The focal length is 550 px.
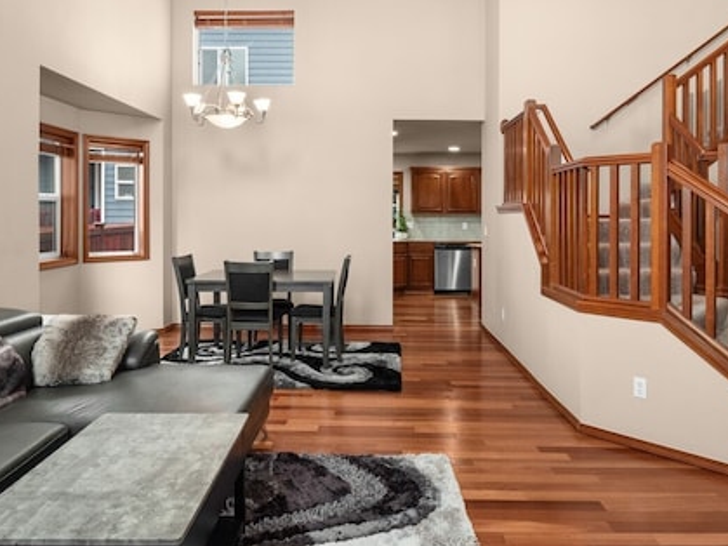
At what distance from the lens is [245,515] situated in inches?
96.0

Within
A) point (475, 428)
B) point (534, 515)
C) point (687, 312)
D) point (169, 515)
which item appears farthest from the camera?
point (475, 428)

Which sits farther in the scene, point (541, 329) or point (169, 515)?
point (541, 329)

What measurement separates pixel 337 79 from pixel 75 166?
2.86 m

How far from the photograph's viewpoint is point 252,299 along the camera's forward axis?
15.0 feet

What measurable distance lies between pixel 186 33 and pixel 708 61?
5237mm

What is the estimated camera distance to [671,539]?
228 centimetres

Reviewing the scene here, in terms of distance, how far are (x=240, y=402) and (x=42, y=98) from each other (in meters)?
3.72

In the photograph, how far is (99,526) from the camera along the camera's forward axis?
144cm

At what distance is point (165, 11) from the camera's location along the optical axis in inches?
232

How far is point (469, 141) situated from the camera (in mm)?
7977

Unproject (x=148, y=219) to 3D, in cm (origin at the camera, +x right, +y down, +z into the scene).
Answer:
(-236, -60, 606)

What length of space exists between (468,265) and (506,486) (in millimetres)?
6587

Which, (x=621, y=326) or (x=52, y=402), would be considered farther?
(x=621, y=326)

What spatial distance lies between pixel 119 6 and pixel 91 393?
3.68 metres

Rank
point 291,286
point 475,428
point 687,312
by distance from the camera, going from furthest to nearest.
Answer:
point 291,286 > point 475,428 > point 687,312

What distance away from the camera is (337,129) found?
20.1 ft

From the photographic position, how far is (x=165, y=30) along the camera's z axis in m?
5.93

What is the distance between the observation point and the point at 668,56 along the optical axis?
5.22m

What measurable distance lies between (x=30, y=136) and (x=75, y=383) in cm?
175

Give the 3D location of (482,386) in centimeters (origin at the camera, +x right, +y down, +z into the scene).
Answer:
(91, 86, 430)

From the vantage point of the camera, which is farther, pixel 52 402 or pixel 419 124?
pixel 419 124

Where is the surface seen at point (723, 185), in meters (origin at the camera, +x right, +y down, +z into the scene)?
(2.48, -0.61, 3.66)
